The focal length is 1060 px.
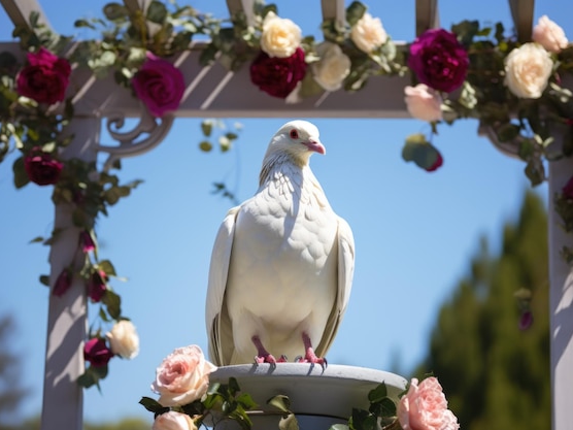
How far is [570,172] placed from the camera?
345cm

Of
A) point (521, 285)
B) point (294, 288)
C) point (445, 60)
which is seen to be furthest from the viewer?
point (521, 285)

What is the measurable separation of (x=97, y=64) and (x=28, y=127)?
34 centimetres

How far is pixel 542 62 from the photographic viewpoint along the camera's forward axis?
3.37 m

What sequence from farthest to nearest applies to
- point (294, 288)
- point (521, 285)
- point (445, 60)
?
point (521, 285)
point (445, 60)
point (294, 288)

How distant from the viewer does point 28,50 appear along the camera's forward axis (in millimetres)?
3636

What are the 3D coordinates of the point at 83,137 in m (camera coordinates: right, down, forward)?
(-0.69, -0.26, 3.63)

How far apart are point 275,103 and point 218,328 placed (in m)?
1.37

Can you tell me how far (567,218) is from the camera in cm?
337

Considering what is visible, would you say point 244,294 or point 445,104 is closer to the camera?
point 244,294

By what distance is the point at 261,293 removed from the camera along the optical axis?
2.24 m

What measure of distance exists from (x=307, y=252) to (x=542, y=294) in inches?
230

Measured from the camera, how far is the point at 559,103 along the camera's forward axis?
3493 millimetres

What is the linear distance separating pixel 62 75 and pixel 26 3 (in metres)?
0.31

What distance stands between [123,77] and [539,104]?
1402mm

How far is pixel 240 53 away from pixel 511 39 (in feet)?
3.00

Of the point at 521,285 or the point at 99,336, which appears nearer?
the point at 99,336

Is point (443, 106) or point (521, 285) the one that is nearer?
point (443, 106)

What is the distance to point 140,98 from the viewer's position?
357 centimetres

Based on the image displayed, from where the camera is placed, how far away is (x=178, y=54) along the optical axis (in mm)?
3666

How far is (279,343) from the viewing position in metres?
2.34

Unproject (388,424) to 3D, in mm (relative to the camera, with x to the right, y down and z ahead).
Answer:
(179, 368, 1861)

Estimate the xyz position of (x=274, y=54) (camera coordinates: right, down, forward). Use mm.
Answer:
(-39, -524, 3449)
